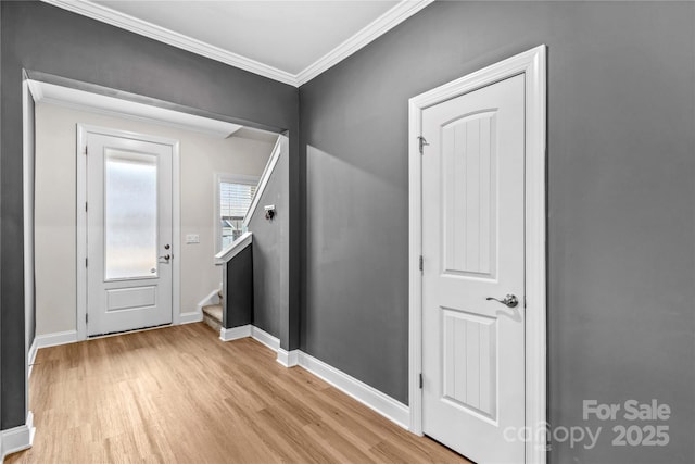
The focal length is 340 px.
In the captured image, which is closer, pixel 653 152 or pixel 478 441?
pixel 653 152

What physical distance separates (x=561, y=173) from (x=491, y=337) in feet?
2.91

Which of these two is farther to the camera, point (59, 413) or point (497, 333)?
point (59, 413)

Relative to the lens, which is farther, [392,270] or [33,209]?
[33,209]

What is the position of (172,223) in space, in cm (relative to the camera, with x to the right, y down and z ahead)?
(-234, -12, 455)

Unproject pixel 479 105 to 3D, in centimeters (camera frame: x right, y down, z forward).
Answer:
(71, -68, 183)

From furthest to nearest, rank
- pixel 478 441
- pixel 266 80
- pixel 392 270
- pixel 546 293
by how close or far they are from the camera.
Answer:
pixel 266 80 → pixel 392 270 → pixel 478 441 → pixel 546 293

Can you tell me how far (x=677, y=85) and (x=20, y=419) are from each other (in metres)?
3.62

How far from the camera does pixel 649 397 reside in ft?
4.31

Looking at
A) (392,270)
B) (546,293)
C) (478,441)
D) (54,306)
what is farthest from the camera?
(54,306)

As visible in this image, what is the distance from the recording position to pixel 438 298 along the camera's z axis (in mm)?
2059

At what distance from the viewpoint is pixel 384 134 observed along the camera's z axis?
2406 mm

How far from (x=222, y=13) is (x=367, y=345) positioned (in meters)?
2.55

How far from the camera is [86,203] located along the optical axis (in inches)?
155

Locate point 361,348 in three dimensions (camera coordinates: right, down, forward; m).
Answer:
(0.10, 0.89, 2.62)

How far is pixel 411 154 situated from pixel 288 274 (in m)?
1.69

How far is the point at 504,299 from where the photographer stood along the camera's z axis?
68.1 inches

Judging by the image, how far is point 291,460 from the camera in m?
1.93

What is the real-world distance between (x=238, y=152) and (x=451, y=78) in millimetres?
3982

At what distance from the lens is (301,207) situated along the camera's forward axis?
328cm

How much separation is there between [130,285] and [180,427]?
2630 mm

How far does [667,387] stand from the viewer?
1.28 m

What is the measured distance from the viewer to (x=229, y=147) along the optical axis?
202 inches
